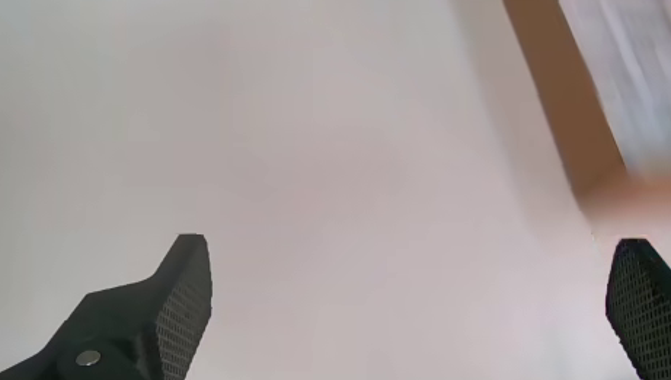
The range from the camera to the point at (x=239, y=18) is 407 mm.
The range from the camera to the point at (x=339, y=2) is 428 mm.
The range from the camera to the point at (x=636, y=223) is 381 mm.
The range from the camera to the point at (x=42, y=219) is 324 mm.
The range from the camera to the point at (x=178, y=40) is 388 mm.
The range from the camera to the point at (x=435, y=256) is 356 mm.
